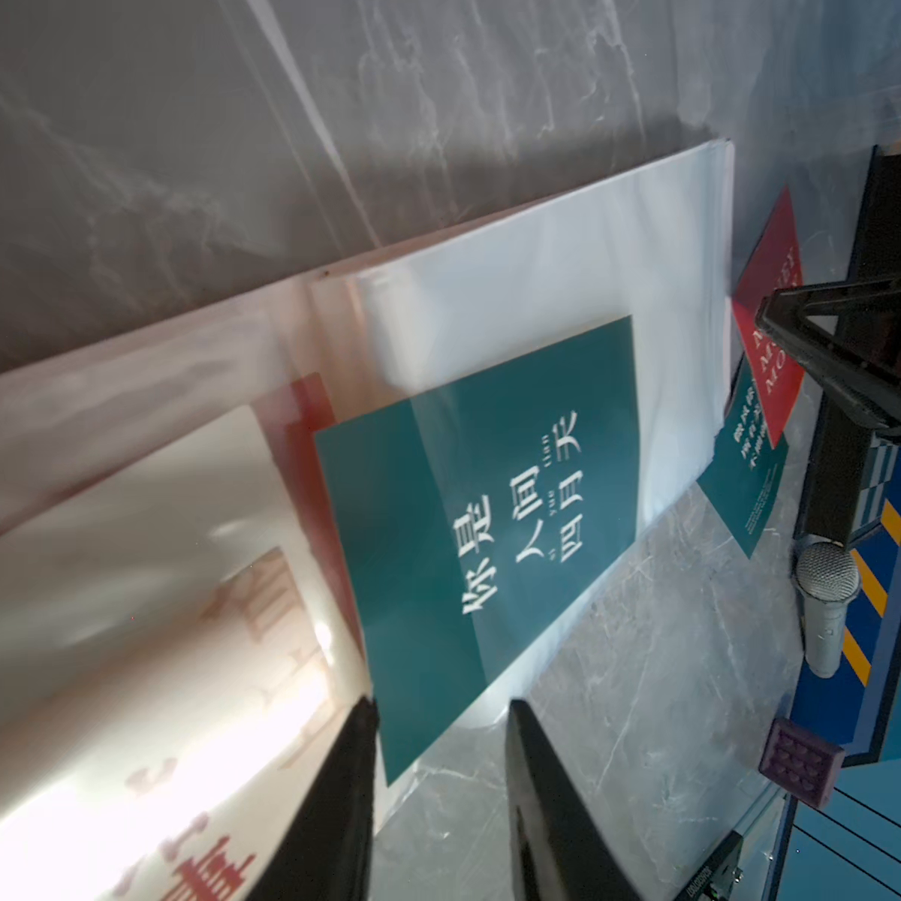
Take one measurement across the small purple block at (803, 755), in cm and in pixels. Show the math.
True size ~ 6.0 cm
Endpoints: (785, 789), (815, 734)
Apparent size = sqrt((815 - 785)**2 + (789 - 734)**2) = 63 px
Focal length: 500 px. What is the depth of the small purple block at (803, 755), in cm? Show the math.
Depth = focal length * true size / apparent size = 500 * 6.0 / 63 = 47.6 cm
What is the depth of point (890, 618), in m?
0.585
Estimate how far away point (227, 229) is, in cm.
11.0
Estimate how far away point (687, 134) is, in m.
0.224
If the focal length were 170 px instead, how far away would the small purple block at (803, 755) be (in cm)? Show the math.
Depth = focal length * true size / apparent size = 170 * 6.0 / 63 = 16.2 cm
